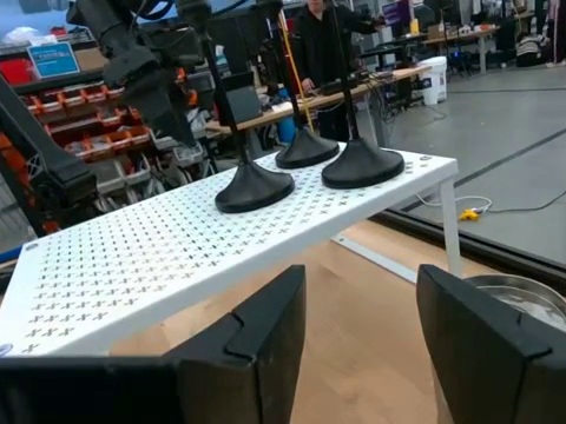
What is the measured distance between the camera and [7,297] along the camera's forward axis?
0.27 meters

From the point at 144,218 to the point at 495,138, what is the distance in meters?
3.56

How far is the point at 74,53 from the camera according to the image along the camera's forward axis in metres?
2.09

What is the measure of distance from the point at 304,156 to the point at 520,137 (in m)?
3.43

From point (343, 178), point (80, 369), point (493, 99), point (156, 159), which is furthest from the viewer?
point (493, 99)

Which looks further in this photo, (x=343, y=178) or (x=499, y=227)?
(x=499, y=227)

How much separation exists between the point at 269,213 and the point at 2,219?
9.307 feet

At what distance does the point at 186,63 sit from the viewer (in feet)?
1.69

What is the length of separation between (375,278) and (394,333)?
89 millimetres

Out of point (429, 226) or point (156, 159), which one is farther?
point (156, 159)

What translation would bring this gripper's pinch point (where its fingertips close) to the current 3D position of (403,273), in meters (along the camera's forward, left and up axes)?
(0.289, -0.107, -0.047)

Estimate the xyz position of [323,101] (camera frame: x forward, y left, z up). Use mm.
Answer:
(2493, -272, 724)

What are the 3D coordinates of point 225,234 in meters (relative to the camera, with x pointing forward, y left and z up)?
(0.270, 0.039, -0.016)

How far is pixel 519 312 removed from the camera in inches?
2.74

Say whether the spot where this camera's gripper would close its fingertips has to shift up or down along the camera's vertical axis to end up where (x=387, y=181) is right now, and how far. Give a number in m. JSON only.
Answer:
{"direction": "up", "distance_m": 0.042}

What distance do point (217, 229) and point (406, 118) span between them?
4865mm

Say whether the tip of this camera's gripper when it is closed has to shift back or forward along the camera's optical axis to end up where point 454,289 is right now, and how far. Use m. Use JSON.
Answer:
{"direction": "back", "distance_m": 0.024}

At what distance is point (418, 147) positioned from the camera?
353.5 cm

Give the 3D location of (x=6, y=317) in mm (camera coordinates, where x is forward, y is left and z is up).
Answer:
(239, 160, -62)

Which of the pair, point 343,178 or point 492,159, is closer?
point 343,178

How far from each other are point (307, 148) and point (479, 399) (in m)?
0.33

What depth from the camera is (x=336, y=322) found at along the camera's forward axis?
14.13 inches

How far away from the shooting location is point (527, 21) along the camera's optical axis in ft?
17.71

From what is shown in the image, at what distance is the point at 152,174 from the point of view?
229.6 cm

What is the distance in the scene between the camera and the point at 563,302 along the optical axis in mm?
190

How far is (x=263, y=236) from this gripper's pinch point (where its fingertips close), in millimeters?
148

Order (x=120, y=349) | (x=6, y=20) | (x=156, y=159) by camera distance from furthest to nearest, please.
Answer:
1. (x=6, y=20)
2. (x=156, y=159)
3. (x=120, y=349)
